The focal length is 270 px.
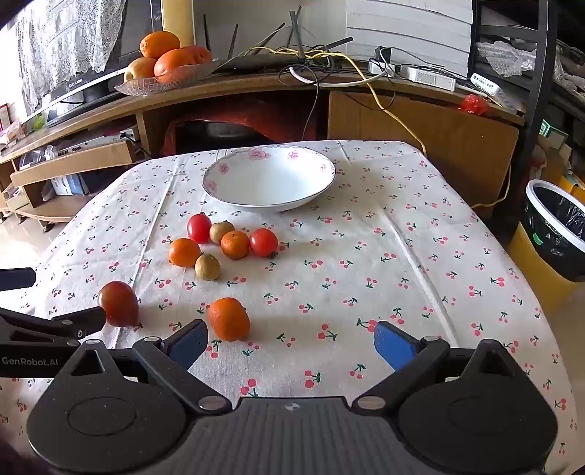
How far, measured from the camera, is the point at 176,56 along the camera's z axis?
14.72 inches

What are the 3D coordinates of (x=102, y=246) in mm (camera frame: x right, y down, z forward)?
(-255, -16, 298)

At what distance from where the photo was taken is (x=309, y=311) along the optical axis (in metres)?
0.235

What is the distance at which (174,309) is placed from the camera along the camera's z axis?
0.236m

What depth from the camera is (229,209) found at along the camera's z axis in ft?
1.146

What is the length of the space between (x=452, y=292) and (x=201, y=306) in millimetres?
244

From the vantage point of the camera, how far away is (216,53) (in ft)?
1.981

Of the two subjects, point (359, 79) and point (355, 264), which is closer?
point (355, 264)

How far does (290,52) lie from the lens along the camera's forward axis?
0.556 m

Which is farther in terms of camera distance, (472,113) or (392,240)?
(472,113)

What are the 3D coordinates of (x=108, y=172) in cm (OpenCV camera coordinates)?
(-62.9, -29.0, 73.6)

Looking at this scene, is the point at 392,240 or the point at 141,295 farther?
the point at 392,240

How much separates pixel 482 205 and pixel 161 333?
2.193ft

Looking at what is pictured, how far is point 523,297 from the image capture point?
0.681 feet

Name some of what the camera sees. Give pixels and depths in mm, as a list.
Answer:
- white bowl (269,181): 387 mm
- orange (229,318): 198 mm
- cherry-print tablecloth (366,256): 282 mm

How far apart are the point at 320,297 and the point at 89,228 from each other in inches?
13.88

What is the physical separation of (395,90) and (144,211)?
0.485 m

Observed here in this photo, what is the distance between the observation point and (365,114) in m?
0.458
